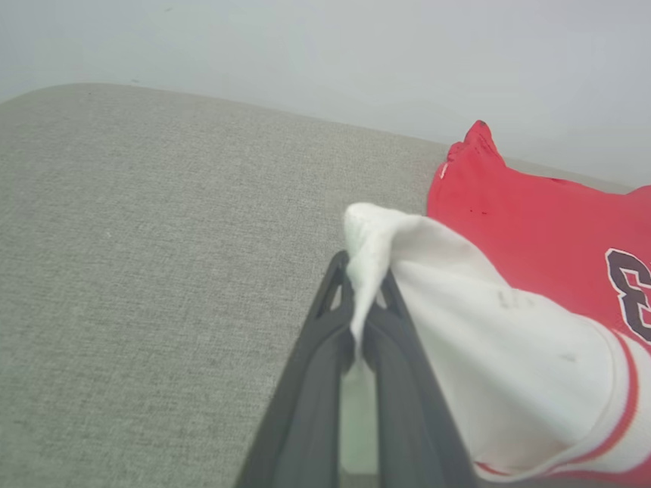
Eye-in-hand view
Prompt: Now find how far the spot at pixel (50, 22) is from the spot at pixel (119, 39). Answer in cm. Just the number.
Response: 10.0

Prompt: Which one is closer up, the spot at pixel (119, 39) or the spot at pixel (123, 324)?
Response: spot at pixel (123, 324)

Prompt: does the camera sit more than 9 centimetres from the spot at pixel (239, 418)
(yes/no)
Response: Yes

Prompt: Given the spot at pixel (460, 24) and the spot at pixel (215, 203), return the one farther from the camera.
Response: spot at pixel (460, 24)

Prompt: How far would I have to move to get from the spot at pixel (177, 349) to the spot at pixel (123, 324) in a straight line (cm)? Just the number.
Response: 3.1

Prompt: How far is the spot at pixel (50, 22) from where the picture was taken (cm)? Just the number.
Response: 56.6

